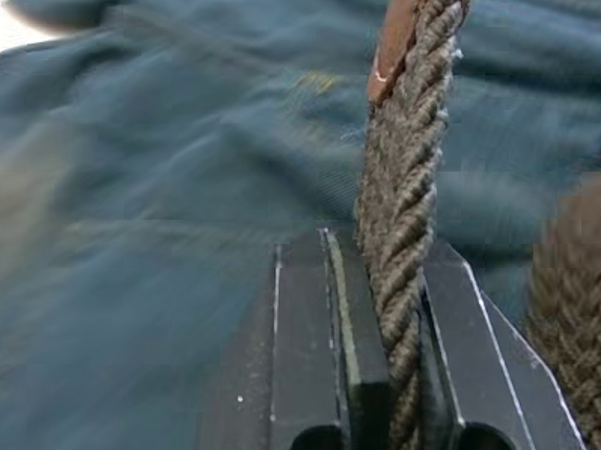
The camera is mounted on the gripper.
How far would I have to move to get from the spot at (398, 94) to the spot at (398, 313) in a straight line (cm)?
about 3.0 cm

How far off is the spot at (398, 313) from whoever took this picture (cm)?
about 6.4 cm

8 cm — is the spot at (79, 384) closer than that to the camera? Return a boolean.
false

